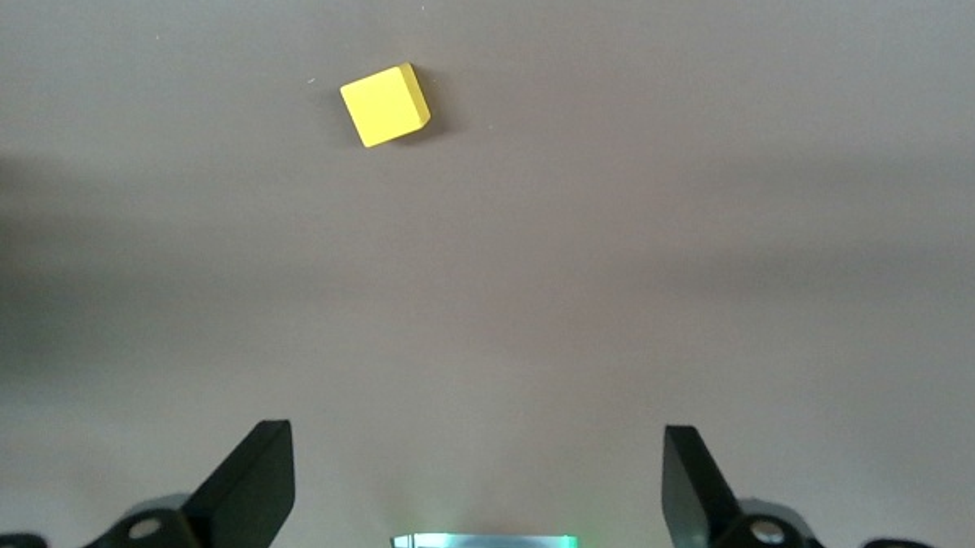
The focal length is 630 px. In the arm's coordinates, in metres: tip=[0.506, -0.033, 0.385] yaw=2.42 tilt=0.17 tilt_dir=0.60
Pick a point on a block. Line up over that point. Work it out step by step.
Block: pixel (385, 101)
Spot straight below the gripper: (527, 156)
Offset right in the image ≈ -0.106 m
Offset up in the image ≈ 0.052 m
Image right, in the arm's axes = (cos(yaw), sin(yaw)) = (cos(2.42), sin(2.42)) = (-0.751, 0.661)
Image up, in the arm's axes = (-sin(yaw), cos(yaw)) = (-0.661, -0.751)
Move = offset right × image right + offset up × image up = -0.106 × (-0.751, 0.661) + 0.052 × (-0.661, -0.751) = (0.045, -0.109) m
New position = tip + move = (0.506, -0.033) + (0.045, -0.109) = (0.551, -0.142) m
Length of the move = √(0.045² + (-0.109)²) = 0.118 m
Lined up to begin with (within 0.02 m)? 0.118 ≥ 0.02, so no
